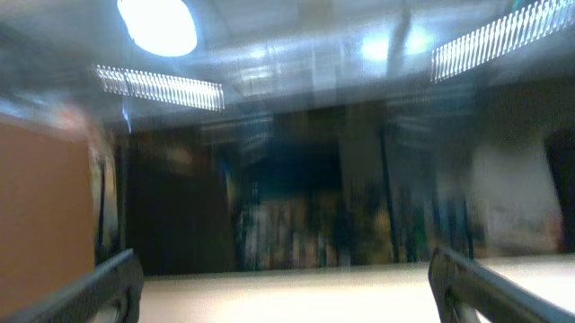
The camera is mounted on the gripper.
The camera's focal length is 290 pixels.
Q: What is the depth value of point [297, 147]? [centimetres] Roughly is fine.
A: about 176 cm
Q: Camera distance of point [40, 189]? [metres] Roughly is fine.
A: about 0.64 m
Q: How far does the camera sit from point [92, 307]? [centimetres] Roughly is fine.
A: about 7 cm
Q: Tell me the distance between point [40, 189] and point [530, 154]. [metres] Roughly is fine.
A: about 2.13 m
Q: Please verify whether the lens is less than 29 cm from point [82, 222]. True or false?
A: false
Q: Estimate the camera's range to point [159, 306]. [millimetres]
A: about 660 mm
